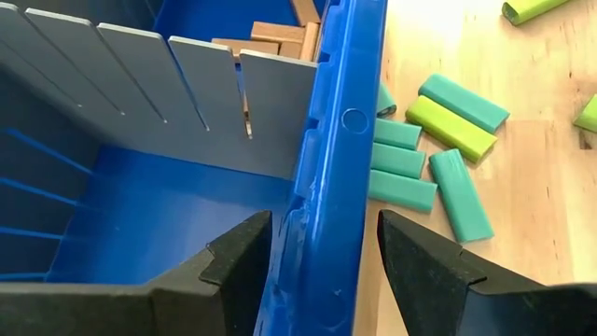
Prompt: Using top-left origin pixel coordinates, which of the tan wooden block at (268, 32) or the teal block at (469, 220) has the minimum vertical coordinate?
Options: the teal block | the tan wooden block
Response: the tan wooden block

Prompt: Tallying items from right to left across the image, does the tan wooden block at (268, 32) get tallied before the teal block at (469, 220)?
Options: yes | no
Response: no

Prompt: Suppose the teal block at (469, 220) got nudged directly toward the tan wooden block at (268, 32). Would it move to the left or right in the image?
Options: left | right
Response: left

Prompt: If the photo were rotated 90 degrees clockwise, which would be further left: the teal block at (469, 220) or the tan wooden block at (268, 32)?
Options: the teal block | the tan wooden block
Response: the teal block

